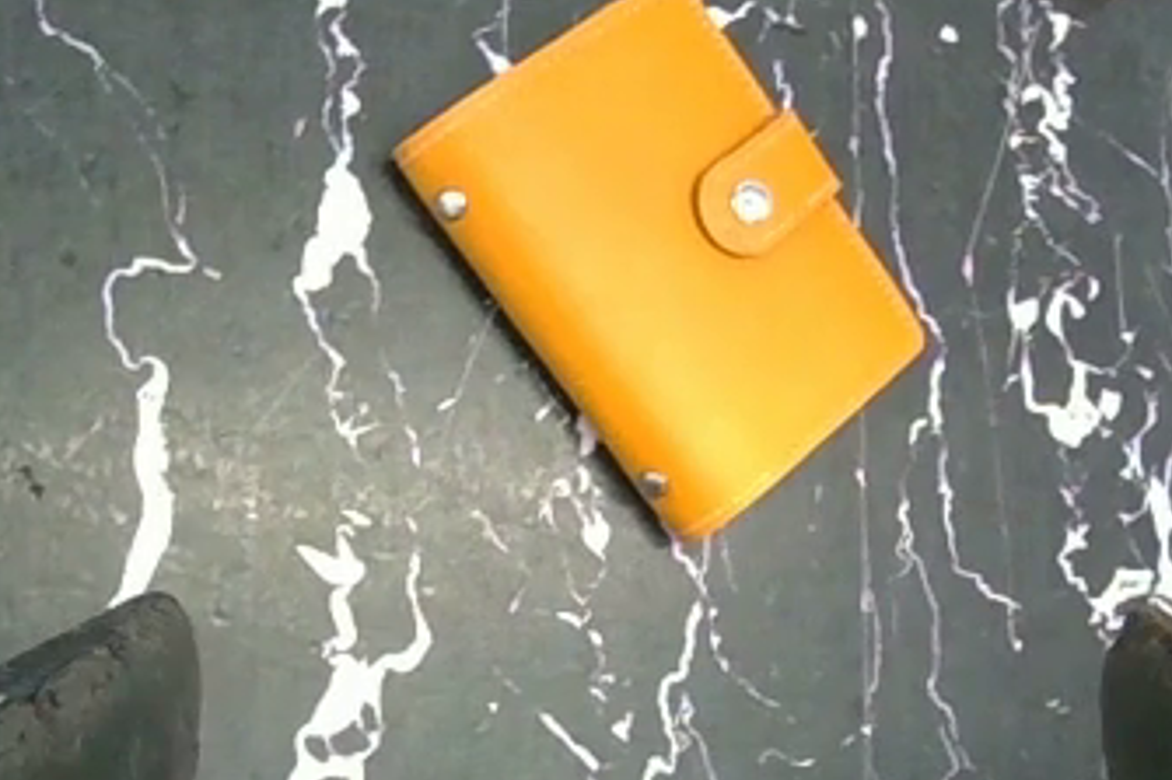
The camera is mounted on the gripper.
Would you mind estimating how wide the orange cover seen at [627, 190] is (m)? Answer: The breadth of the orange cover seen at [627, 190] is about 0.102 m.
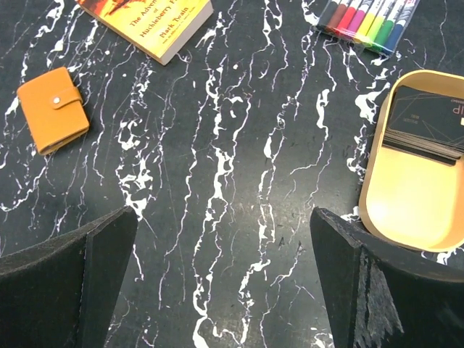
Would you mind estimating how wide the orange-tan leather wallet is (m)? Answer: The breadth of the orange-tan leather wallet is about 0.078 m.
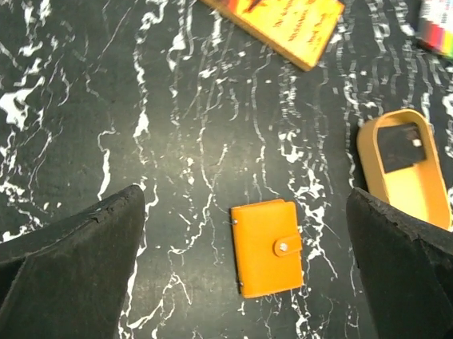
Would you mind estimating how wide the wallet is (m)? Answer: The breadth of the wallet is about 0.081 m.
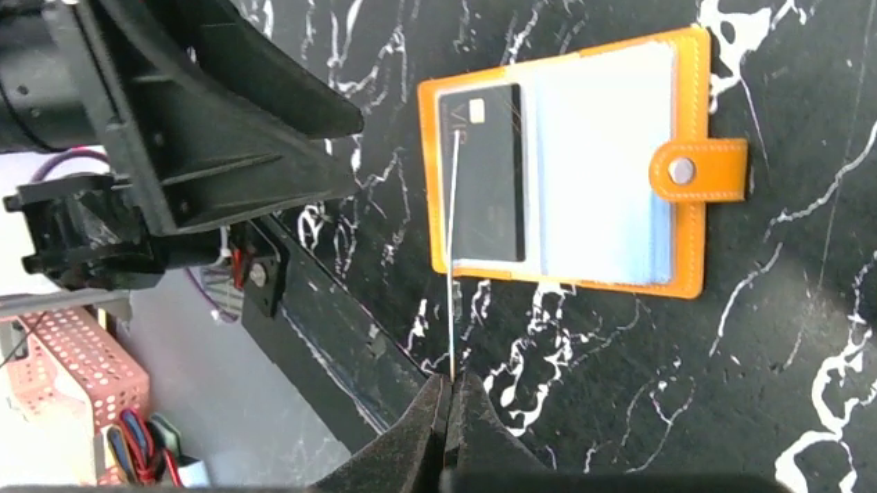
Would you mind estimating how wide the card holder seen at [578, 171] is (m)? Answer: The breadth of the card holder seen at [578, 171] is about 0.101 m.
